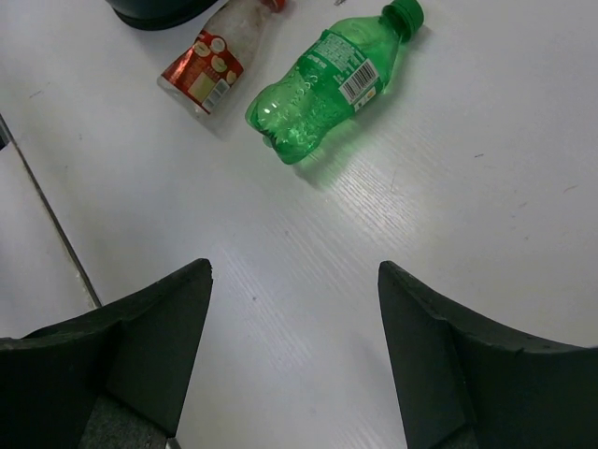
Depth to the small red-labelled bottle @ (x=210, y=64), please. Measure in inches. 12.7 in.
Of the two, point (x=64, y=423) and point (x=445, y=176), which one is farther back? Point (x=445, y=176).
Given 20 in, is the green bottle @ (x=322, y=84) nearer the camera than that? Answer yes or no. Yes.
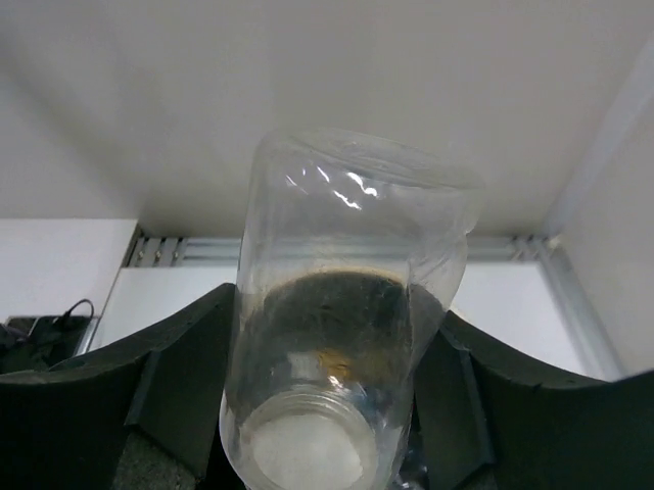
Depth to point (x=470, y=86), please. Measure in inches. 20.6 in.
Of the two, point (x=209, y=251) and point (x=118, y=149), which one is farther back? Point (x=209, y=251).
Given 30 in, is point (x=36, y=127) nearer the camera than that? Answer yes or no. Yes.
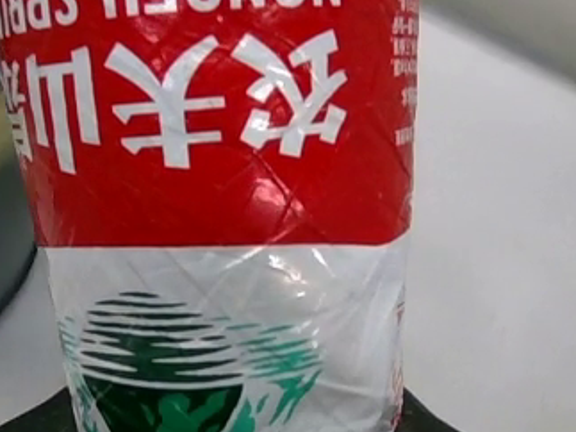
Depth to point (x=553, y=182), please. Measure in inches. 28.3 in.
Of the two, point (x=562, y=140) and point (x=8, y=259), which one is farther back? Point (x=562, y=140).
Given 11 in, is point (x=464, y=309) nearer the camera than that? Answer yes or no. No.
